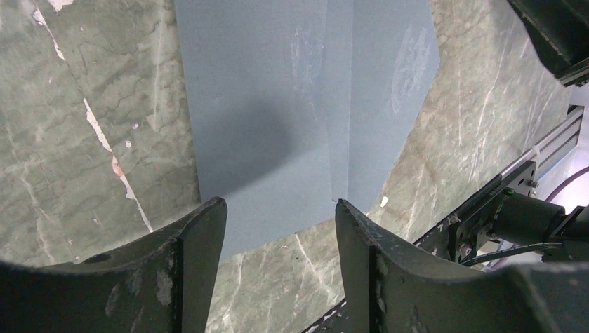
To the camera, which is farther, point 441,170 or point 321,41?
point 441,170

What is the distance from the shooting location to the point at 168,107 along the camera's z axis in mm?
147

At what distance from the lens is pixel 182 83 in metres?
0.148

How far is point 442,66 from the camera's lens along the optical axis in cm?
26.3

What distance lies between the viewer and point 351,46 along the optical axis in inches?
7.87

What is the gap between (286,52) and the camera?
17.4 cm

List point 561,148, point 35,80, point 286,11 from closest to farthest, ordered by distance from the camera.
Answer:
1. point 35,80
2. point 286,11
3. point 561,148

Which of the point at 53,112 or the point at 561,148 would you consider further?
the point at 561,148

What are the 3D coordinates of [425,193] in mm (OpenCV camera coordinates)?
(130, 27, 301)

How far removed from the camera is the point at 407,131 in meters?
0.257

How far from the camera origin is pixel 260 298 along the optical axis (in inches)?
8.40

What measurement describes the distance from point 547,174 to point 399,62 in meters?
0.437

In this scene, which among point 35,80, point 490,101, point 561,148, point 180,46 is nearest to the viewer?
point 35,80

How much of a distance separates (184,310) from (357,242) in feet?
0.188

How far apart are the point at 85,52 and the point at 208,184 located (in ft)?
0.271

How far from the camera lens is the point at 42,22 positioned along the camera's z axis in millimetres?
114

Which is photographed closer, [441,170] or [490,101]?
[441,170]

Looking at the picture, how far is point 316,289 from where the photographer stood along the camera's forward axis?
9.64 inches

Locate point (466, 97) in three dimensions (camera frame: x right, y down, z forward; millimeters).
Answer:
(169, -68, 298)

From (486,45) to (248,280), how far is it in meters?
0.305

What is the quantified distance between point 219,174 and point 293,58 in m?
0.080

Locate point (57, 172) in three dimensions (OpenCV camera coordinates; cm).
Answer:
(-10.2, 0.3, 12.8)
